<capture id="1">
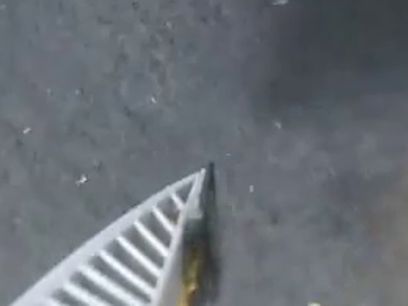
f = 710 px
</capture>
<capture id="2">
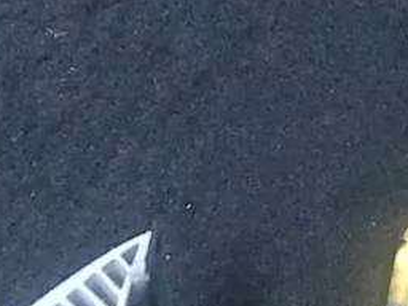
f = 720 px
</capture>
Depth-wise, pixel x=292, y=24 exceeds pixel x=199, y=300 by 3.0 cm.
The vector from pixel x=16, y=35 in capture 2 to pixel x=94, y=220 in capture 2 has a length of 5.0 cm.
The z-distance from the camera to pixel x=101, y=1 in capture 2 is 18.6 cm.
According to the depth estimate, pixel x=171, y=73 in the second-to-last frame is 14.9 cm from the camera.
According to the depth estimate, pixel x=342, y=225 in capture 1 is 14.8 cm from the camera.
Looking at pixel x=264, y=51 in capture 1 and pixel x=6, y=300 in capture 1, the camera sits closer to pixel x=264, y=51 in capture 1.
